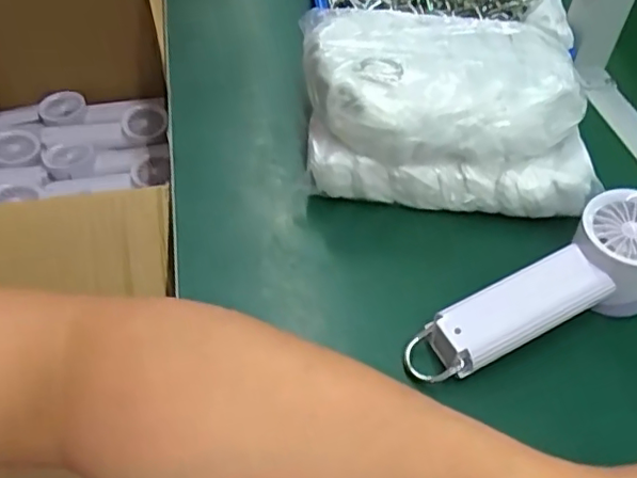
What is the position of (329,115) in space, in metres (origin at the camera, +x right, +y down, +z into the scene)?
(0.008, -0.088, 0.437)

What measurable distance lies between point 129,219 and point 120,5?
0.428m

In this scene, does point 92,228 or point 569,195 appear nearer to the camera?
point 569,195

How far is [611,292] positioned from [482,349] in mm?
98

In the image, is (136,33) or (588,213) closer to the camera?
(588,213)

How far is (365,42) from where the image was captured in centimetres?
46.2

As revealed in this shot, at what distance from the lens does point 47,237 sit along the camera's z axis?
0.502 m

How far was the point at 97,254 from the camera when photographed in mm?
518

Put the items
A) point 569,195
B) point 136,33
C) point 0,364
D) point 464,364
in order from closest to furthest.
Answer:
point 0,364
point 464,364
point 569,195
point 136,33

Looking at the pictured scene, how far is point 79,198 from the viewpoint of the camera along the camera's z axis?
1.606 ft

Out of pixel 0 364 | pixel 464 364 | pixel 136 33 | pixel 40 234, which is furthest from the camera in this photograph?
pixel 136 33

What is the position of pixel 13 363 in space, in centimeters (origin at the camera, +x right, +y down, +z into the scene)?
(-13.3, 5.4, 27.4)

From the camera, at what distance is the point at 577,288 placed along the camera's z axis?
36.8cm

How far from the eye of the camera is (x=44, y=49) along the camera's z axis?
2.864ft

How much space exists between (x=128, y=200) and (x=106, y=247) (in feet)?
0.166

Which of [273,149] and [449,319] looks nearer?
[449,319]

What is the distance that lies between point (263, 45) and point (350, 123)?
1.660 feet

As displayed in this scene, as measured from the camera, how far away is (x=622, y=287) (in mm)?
374

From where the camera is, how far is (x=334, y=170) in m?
0.444

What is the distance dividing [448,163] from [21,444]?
314mm

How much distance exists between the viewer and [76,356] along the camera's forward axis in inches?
10.93

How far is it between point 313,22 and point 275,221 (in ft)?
0.585

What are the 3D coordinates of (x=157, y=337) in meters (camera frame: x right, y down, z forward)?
(-0.075, 0.046, 0.288)
